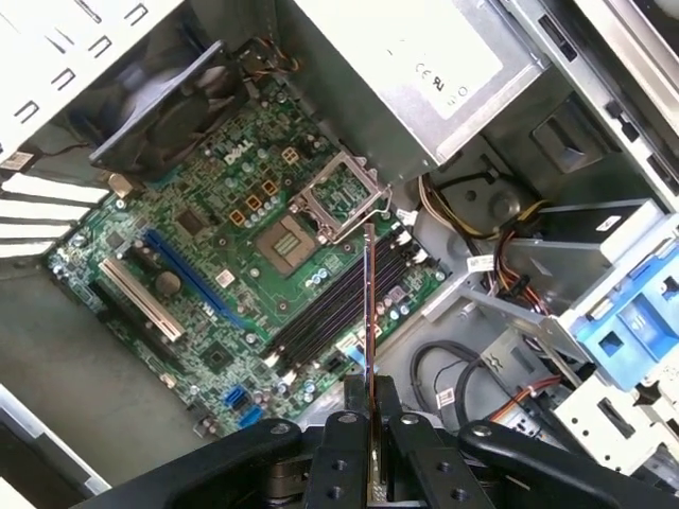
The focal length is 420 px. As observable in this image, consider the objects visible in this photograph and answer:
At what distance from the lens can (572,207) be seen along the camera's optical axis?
29.6 cm

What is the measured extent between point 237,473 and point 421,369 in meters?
0.32

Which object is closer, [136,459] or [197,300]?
[136,459]

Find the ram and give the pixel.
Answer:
[368,298]

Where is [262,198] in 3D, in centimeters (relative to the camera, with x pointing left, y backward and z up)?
(6.5, -35.2, 5.1)

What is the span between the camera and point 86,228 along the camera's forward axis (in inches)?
13.52

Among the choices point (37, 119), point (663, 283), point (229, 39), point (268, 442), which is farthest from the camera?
point (229, 39)

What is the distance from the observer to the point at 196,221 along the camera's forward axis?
34.7cm

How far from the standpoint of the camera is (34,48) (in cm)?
33.9

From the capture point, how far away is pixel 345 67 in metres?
0.22

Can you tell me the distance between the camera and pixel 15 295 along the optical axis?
295 mm

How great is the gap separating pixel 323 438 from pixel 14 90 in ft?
0.67

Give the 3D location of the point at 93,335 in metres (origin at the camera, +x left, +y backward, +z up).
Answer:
(0.198, -0.333, -0.061)

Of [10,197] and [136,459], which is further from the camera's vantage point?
[136,459]

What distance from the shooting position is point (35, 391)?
248 mm

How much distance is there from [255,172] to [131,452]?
22.4 cm

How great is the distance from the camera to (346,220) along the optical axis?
0.36 meters

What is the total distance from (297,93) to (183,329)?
0.22m
